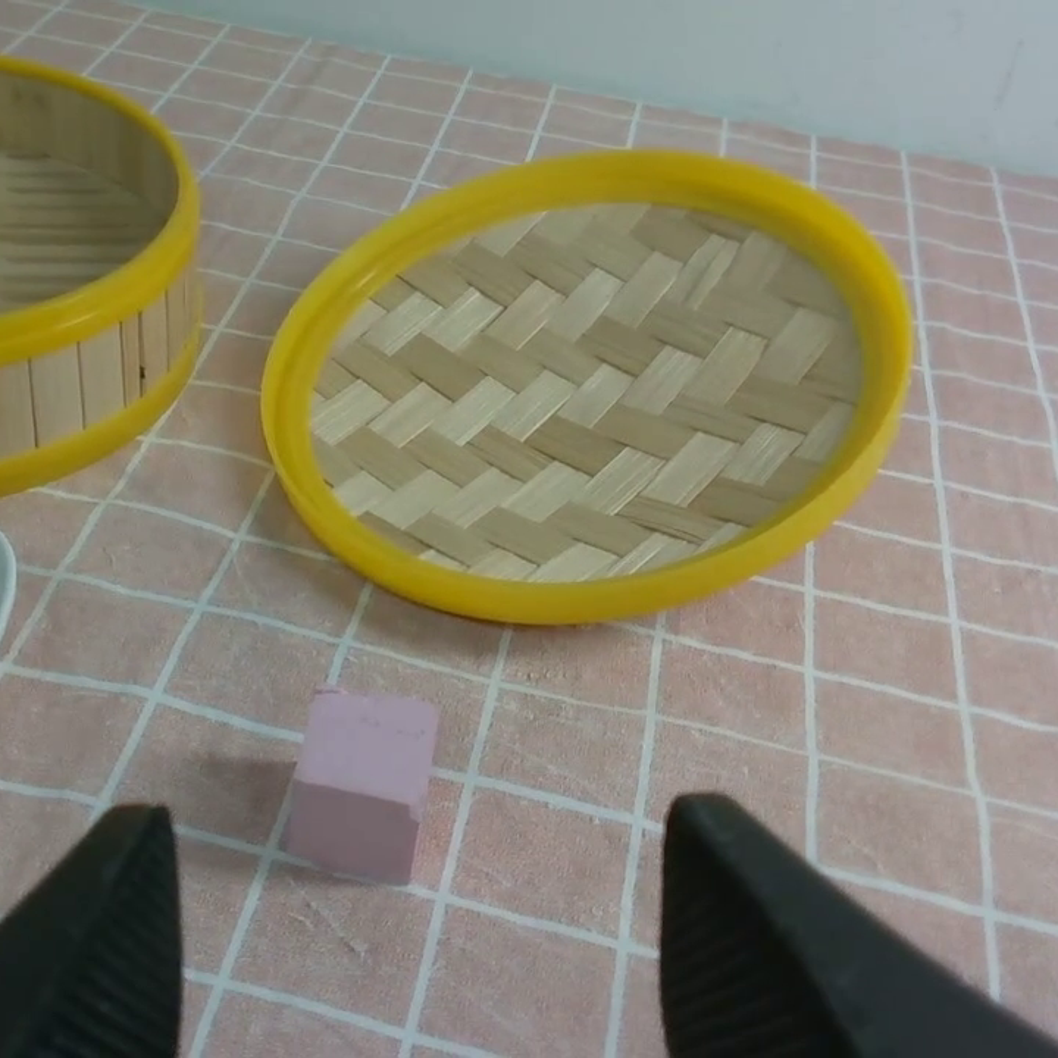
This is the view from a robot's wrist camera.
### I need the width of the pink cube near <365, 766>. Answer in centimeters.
Approximately 3.4 cm.

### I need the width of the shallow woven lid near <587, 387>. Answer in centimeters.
Approximately 19.2 cm.

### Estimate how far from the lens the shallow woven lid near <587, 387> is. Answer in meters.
Close to 0.492 m.

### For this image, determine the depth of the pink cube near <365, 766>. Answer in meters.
It's about 0.342 m away.

